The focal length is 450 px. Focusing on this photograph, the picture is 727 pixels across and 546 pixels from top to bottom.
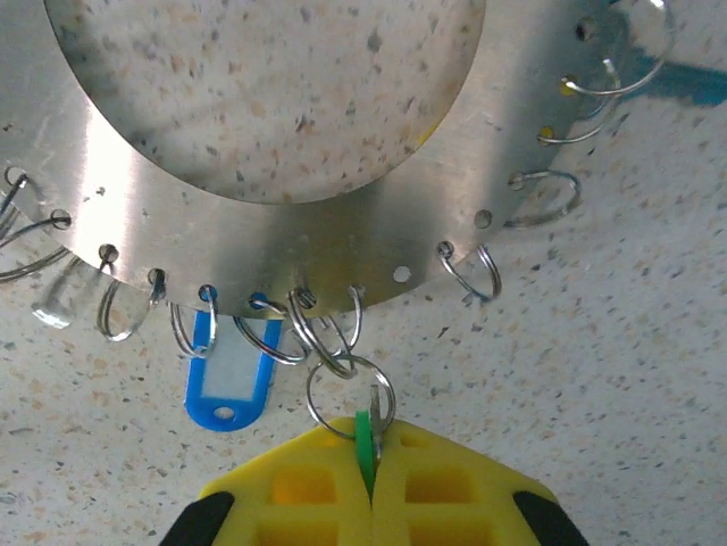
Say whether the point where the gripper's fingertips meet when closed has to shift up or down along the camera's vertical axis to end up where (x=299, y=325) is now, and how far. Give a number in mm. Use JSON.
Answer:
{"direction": "up", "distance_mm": 22}

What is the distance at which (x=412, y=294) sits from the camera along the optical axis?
0.125 meters

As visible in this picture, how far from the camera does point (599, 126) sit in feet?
0.372

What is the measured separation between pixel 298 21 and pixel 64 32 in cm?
4.9

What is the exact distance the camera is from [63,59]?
94 millimetres

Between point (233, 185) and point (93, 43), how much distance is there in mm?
40

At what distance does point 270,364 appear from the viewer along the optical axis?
0.125 metres

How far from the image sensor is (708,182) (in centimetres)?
12.3

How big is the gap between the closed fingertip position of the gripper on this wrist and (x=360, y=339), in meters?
0.039

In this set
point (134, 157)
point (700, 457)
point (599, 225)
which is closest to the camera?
point (134, 157)

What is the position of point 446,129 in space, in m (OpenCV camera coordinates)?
(0.020, -0.037, 0.109)

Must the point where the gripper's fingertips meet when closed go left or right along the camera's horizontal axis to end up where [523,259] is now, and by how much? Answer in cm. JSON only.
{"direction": "right", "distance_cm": 4.3}

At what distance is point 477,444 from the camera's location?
0.148m

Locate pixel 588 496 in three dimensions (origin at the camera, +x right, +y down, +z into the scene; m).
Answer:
(0.083, 0.081, 0.164)

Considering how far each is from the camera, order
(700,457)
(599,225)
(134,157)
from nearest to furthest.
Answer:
(134,157) → (599,225) → (700,457)

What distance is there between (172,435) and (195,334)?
0.036 metres

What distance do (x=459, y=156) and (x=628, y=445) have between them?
123 millimetres

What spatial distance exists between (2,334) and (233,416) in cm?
6.3

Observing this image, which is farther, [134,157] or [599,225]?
[599,225]

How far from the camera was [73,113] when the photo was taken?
98 millimetres

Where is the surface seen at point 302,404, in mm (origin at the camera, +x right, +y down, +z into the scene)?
(-19, 38, 133)

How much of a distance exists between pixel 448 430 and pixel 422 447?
0.072 metres

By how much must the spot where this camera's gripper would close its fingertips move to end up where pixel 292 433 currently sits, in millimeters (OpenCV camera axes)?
(-24, 14, 44)

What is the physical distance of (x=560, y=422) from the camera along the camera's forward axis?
0.149 m

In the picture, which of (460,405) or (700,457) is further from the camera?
(700,457)

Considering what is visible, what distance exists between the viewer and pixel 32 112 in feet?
0.317

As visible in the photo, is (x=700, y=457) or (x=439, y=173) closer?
(x=439, y=173)
